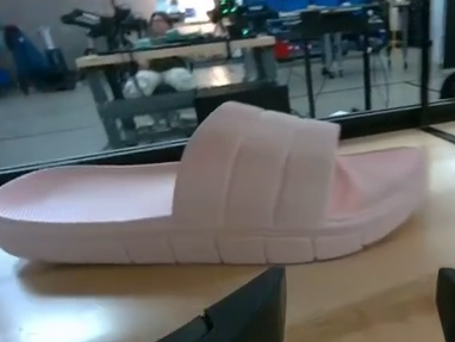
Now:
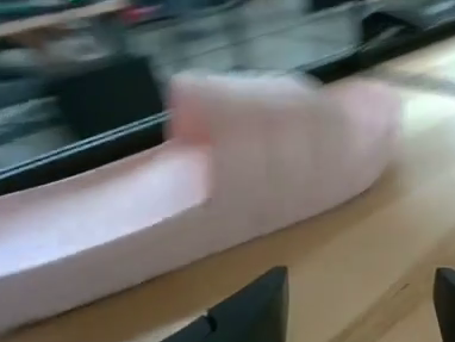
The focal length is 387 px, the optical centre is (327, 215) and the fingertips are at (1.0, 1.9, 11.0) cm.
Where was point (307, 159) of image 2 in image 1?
[273, 198]
